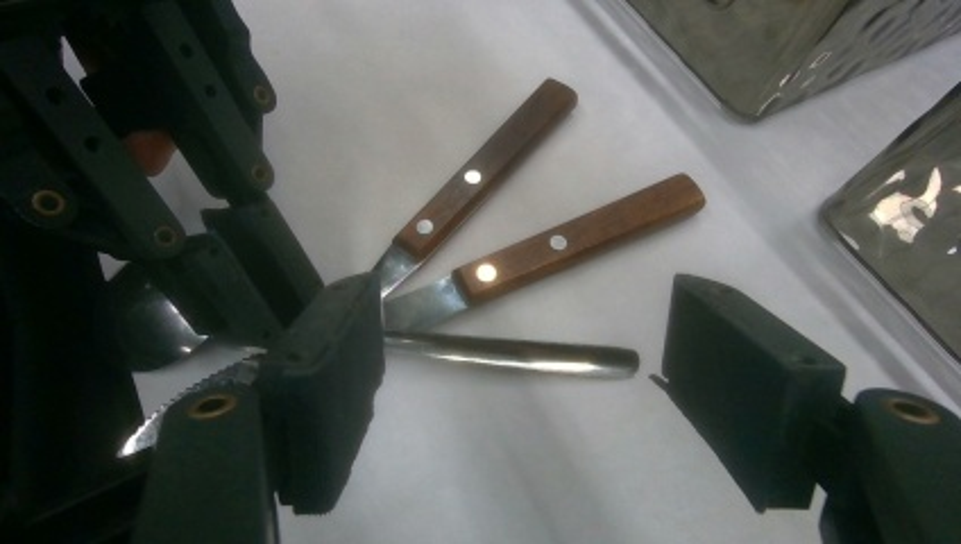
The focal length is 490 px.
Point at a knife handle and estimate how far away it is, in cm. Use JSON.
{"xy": [479, 177], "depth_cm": 17.9}
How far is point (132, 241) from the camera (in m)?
0.113
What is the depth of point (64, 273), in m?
0.167
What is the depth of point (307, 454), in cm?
6.7
